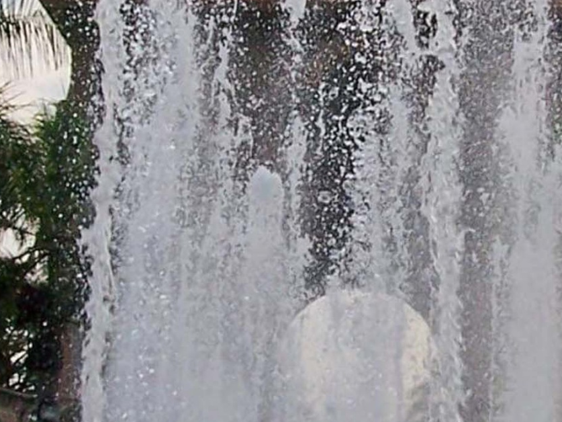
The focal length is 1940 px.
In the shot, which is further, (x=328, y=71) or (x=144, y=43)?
(x=328, y=71)

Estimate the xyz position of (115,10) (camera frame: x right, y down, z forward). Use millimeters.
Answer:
(-1187, -1444, 14026)

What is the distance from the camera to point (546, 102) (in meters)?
18.2

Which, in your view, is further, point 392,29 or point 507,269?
point 392,29

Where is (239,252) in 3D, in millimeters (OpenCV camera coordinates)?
(-311, 315, 14583)

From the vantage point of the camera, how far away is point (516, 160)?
15.4m

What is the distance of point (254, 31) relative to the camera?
2099 cm

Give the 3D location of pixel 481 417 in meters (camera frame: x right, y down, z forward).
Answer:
(1.46, 1.50, 14.05)

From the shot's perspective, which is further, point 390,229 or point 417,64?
point 417,64

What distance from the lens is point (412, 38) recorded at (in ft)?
57.0

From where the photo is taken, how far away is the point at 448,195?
44.3 ft

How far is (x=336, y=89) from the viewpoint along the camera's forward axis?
20.4m

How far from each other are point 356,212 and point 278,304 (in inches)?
158

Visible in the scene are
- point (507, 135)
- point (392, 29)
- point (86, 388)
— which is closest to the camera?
point (86, 388)

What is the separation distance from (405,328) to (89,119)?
4939mm

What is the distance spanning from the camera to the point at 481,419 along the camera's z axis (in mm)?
13999

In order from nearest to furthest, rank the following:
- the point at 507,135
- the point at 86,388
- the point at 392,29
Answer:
the point at 86,388 → the point at 507,135 → the point at 392,29

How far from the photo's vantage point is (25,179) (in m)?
15.3

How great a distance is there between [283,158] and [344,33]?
1521 millimetres

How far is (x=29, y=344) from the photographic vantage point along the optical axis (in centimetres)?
2152

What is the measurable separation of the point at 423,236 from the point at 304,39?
6.96 metres

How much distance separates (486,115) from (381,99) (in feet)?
8.16

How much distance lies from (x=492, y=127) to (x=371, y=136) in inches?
89.1
